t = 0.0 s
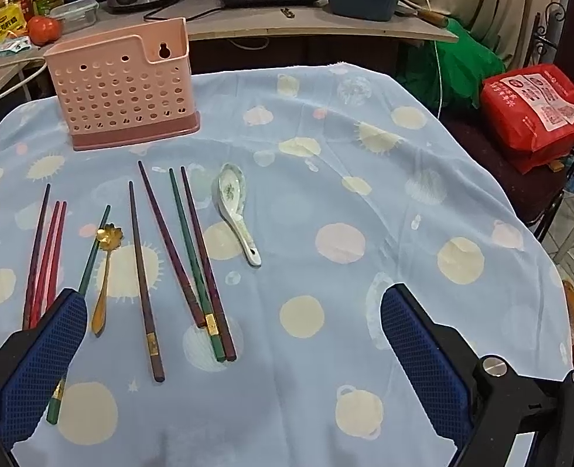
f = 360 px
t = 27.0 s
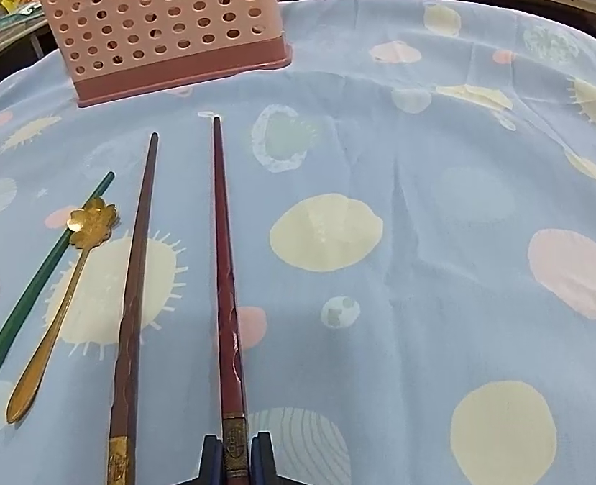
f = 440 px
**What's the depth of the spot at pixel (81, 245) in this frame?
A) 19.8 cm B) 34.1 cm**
A

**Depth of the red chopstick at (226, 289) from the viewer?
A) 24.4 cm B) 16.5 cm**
B

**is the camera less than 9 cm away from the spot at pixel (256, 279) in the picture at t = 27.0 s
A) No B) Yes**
A

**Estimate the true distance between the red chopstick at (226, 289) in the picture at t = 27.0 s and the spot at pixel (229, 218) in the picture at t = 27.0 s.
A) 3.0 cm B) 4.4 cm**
B

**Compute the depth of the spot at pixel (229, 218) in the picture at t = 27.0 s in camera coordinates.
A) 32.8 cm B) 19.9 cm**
B

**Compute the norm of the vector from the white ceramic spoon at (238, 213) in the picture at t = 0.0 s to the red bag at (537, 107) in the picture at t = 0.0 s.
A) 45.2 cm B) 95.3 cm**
B

